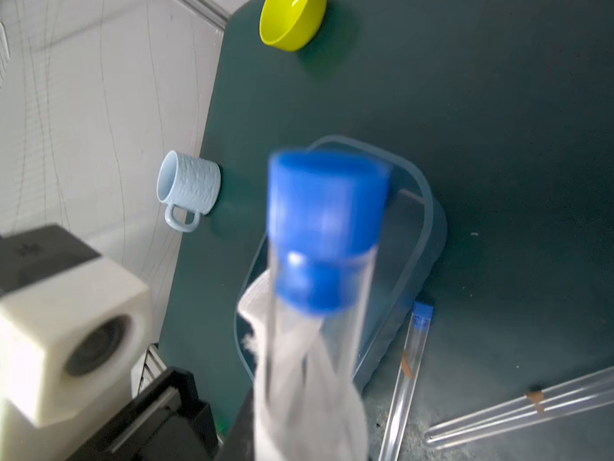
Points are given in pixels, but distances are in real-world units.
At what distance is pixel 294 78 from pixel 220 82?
0.866 ft

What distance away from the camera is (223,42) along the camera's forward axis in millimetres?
675

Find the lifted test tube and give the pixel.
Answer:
(319, 331)

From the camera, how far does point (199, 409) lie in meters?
0.130

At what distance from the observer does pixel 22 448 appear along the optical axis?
8.0cm

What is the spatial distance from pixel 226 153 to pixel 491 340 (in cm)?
49.7

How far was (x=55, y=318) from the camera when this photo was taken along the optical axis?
70 mm

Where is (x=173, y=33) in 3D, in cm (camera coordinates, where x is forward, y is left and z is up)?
(61.7, 28.7, 39.4)

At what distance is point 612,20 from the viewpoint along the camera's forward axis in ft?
0.730

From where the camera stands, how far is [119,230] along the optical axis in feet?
1.891

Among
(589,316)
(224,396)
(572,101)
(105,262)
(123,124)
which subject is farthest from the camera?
(123,124)

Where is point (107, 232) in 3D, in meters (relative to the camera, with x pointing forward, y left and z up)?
(0.562, 0.400, -0.003)

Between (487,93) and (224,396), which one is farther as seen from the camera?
(224,396)

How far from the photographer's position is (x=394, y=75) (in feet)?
1.104

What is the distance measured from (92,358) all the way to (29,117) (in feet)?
1.988

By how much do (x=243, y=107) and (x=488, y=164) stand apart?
433mm

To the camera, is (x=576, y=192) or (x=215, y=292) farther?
(x=215, y=292)

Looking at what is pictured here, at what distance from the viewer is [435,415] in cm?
24.3
